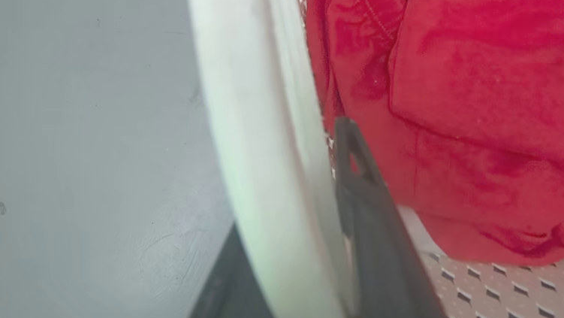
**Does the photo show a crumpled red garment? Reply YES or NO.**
YES

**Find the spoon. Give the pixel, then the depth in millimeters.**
I can't answer that: there isn't a spoon in the photo.

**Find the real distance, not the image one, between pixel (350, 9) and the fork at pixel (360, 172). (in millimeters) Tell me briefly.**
There isn't a fork in this view.

